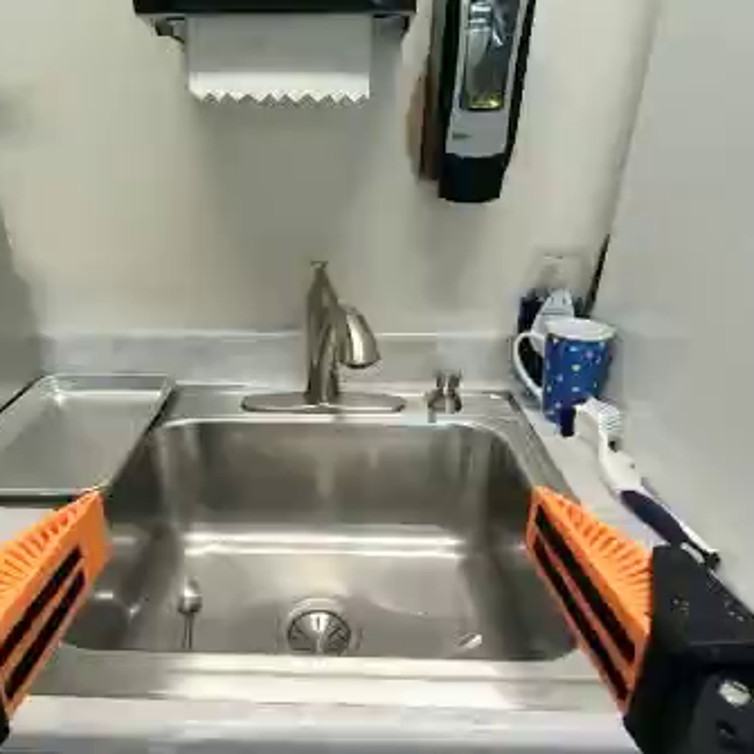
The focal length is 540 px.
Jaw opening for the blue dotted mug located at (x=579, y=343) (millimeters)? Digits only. 83
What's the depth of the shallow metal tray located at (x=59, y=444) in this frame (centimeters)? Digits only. 77.4
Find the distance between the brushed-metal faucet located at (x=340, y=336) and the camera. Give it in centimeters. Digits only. 62.9
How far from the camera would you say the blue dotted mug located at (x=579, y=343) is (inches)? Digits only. 29.1
